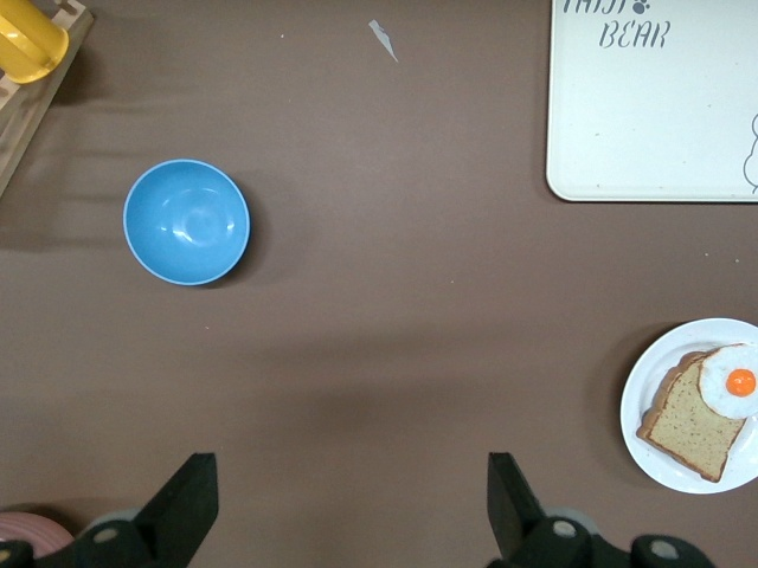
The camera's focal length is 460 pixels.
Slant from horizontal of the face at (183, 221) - 15 deg
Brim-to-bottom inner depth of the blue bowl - 0.042 meters
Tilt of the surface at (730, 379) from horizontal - 5 deg
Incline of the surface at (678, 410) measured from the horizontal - 5 deg
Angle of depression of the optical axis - 85 deg
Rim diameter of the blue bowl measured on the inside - 0.117 meters
